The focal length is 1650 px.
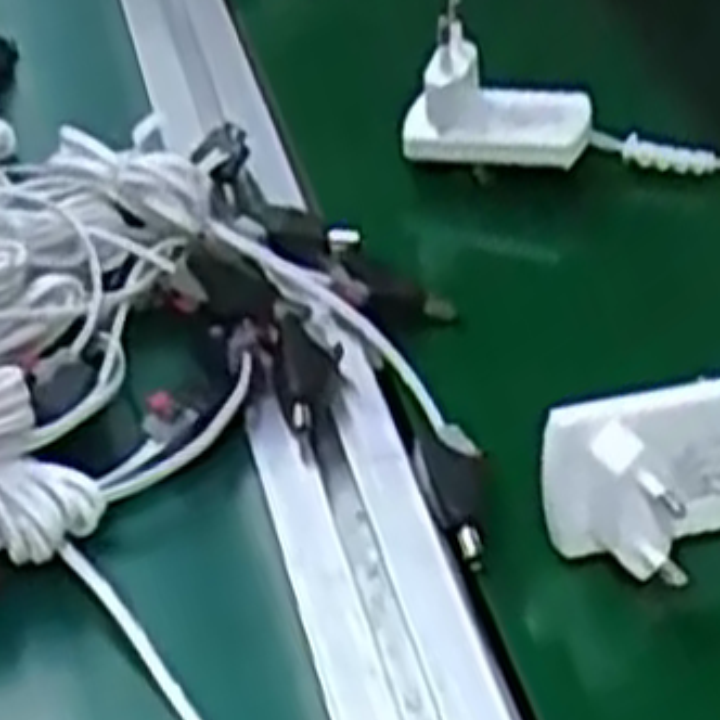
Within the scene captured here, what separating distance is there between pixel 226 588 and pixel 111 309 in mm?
84

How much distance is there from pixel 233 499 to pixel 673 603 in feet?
0.389

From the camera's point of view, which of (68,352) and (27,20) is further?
(27,20)

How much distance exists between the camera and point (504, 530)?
0.415 m

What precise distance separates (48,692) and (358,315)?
15.7 centimetres

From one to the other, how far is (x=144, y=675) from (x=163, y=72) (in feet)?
0.974

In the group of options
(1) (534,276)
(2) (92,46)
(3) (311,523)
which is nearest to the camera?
(3) (311,523)

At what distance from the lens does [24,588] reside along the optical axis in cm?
40.4

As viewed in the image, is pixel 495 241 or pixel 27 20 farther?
pixel 27 20

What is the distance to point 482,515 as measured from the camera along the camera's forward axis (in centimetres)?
41.6

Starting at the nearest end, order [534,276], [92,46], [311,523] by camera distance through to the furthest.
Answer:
[311,523] < [534,276] < [92,46]

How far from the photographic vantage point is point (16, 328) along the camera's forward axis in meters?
0.442

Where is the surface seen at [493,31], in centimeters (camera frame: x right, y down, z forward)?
(6.3, -15.5, 78.7)

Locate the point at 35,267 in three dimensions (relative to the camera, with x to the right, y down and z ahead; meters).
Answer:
(-0.091, -0.026, 0.458)

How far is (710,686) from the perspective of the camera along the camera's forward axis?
42.5cm

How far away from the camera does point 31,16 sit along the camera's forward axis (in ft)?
2.303

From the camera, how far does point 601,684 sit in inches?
16.62

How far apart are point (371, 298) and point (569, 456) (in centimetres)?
10.3

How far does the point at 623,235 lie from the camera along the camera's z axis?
1.840 ft

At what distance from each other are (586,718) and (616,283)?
7.13 inches

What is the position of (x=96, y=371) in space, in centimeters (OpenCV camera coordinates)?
(-7.1, 0.3, 43.9)

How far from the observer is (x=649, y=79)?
2.510 feet

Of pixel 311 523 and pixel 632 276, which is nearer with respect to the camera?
pixel 311 523
